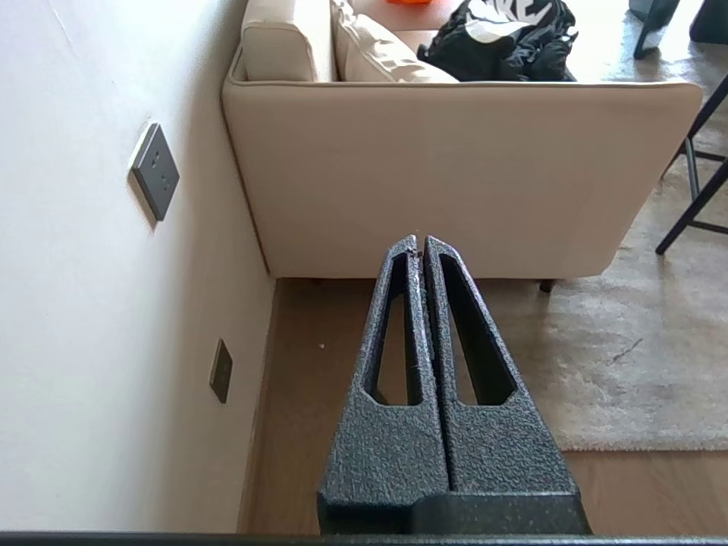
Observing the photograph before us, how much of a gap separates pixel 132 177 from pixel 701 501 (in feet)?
4.129

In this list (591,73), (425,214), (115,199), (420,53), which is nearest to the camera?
(115,199)

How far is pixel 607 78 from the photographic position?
2072mm

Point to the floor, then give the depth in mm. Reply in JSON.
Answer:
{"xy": [316, 394], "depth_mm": 1213}

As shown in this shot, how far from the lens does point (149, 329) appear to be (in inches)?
23.03

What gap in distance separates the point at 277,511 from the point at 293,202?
658 millimetres

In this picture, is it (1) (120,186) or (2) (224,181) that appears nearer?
(1) (120,186)

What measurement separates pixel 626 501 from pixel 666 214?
935mm

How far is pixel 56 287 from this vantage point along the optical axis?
1.357 feet

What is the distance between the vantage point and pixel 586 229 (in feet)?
3.571

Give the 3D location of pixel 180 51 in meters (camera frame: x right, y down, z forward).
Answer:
(-0.247, -0.298, 0.674)

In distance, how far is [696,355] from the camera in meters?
1.248

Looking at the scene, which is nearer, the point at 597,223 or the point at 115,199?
the point at 115,199

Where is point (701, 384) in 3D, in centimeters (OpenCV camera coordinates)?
(84.4, 27.8, 119.8)

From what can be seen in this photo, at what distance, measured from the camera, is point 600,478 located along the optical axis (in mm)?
1076

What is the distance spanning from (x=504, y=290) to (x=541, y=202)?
1.345ft

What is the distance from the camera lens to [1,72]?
0.355 metres

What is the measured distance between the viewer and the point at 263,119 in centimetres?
87.6
